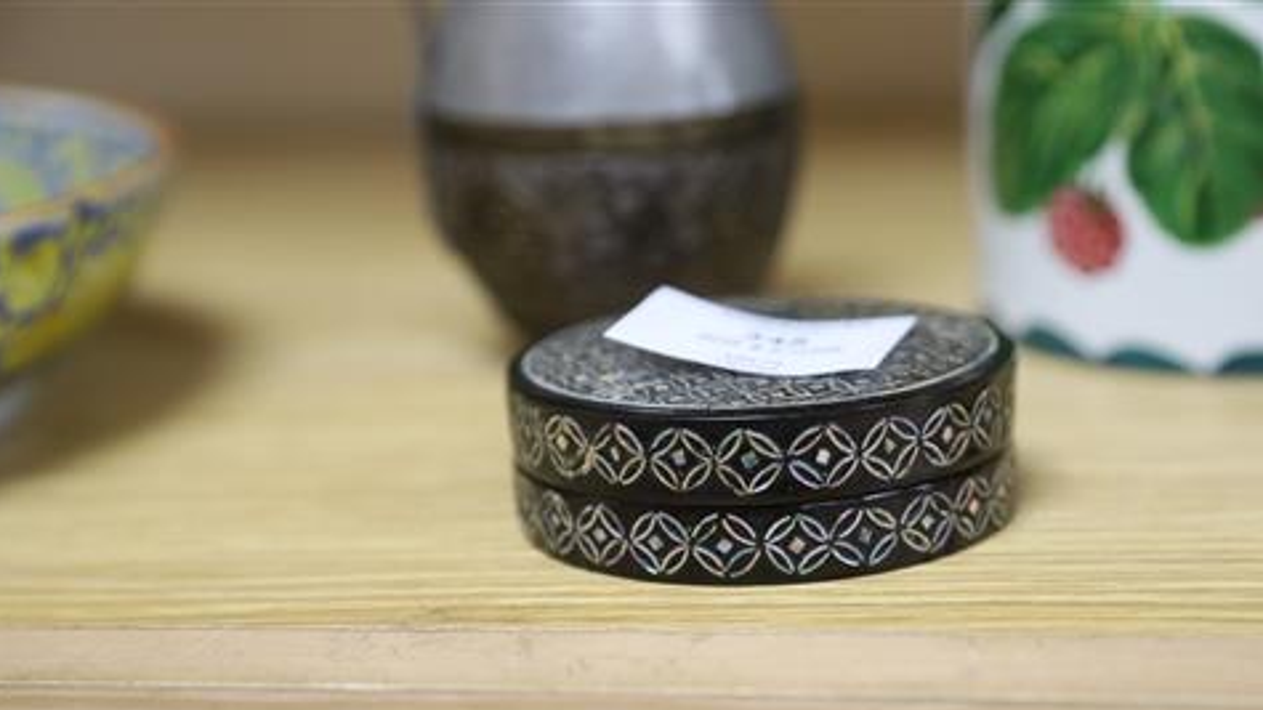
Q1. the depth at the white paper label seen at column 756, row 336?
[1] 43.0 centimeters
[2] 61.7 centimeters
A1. [2] 61.7 centimeters

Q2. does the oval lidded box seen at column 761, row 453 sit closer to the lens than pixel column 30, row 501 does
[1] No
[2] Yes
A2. [2] Yes

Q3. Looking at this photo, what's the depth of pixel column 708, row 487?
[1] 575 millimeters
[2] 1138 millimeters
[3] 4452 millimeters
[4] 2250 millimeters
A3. [1] 575 millimeters

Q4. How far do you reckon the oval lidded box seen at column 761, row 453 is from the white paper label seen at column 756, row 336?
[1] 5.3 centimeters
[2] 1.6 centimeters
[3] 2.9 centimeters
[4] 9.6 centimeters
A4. [1] 5.3 centimeters

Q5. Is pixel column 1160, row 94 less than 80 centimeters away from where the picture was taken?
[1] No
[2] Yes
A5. [2] Yes

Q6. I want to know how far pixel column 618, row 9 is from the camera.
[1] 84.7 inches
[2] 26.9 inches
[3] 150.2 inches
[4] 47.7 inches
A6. [2] 26.9 inches

